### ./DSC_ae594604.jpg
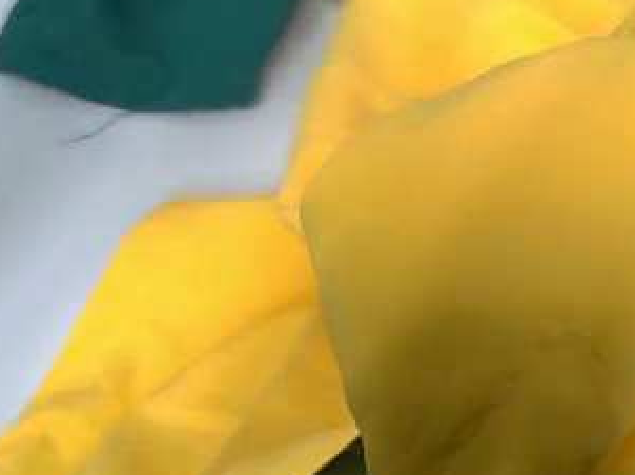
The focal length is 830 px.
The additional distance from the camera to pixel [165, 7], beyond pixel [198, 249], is 77 mm.
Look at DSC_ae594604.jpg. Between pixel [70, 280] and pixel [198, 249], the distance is 84 mm.
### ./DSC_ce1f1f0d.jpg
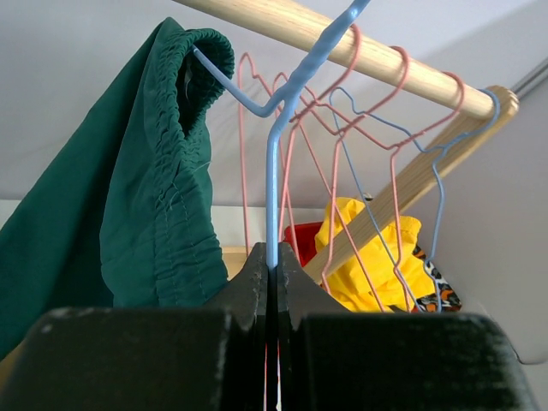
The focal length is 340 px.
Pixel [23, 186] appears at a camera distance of 599 mm.
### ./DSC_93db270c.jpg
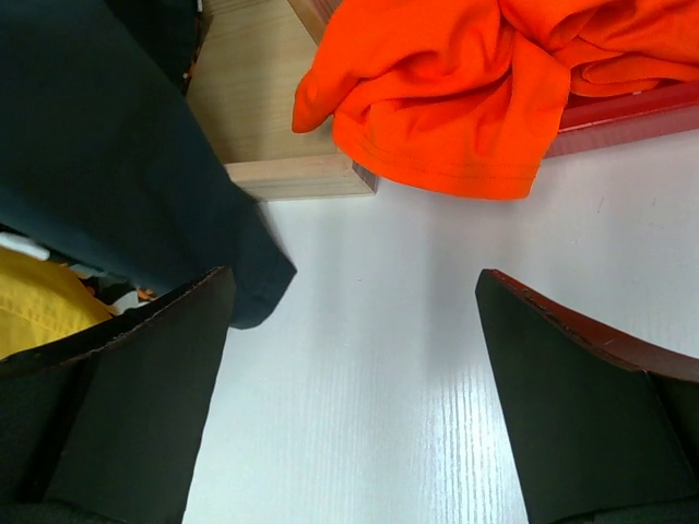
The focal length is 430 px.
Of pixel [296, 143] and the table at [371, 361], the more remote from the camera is pixel [296, 143].
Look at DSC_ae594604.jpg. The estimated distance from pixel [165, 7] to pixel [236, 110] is 66 mm.
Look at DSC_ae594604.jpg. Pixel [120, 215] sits 477 mm from the camera.
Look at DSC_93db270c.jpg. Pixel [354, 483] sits 299 mm from the camera.
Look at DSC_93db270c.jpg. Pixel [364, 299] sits 329 mm from the camera.
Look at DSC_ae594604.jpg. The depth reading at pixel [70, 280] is 461 mm.
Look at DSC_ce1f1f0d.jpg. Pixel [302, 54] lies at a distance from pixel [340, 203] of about 347 mm.
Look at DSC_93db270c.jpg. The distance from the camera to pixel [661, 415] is 64 mm.
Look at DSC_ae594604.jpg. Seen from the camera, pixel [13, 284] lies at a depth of 466 mm.
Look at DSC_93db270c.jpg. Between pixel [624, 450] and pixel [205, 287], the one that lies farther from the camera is pixel [205, 287].
